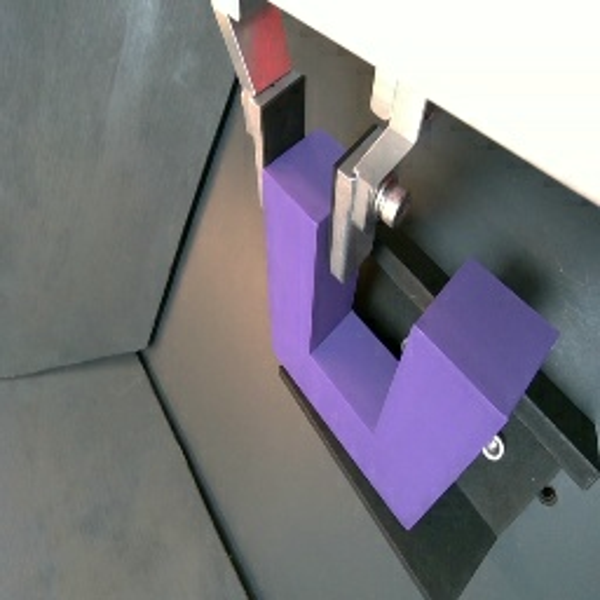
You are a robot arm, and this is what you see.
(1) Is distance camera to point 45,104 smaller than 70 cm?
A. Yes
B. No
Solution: A. Yes
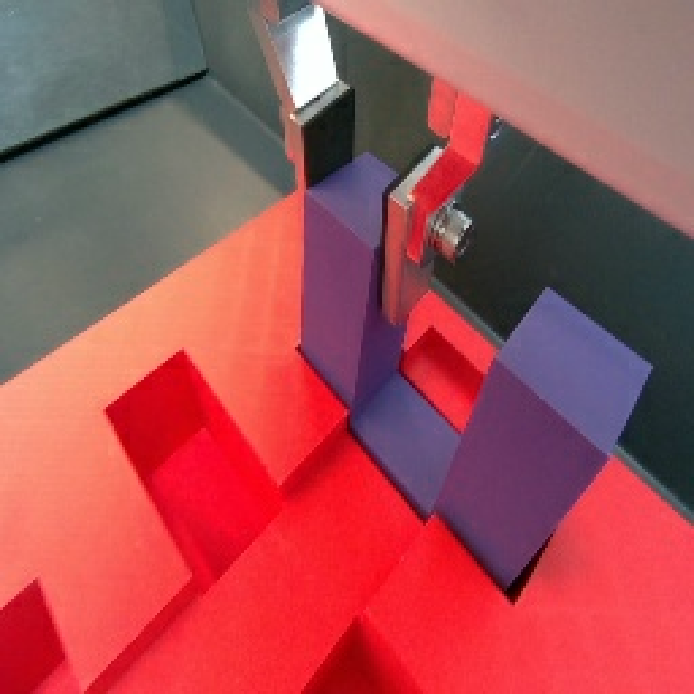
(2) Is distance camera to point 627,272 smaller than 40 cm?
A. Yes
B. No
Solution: A. Yes
